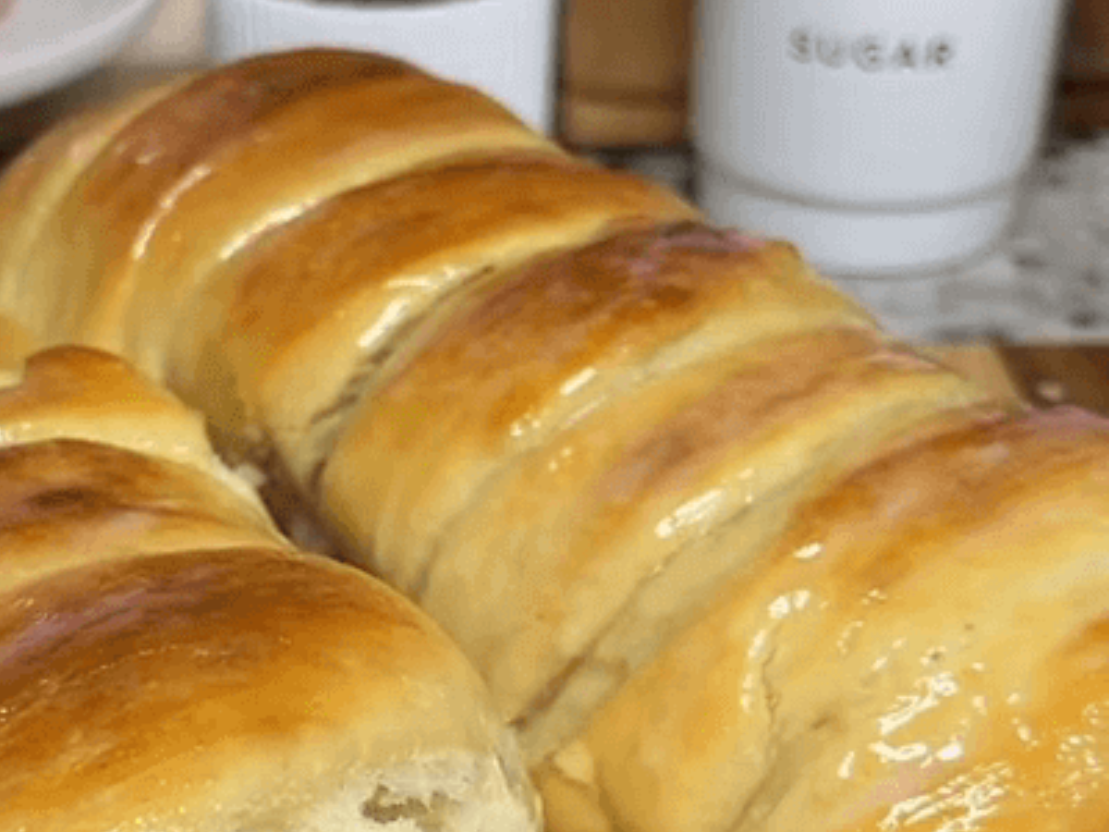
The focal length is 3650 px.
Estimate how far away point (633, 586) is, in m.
0.665
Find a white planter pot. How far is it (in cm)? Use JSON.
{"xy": [411, 31], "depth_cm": 89.0}
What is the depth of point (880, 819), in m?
0.624
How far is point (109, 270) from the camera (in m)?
0.762
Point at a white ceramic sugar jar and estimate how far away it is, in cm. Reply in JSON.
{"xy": [880, 31], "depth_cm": 88.1}
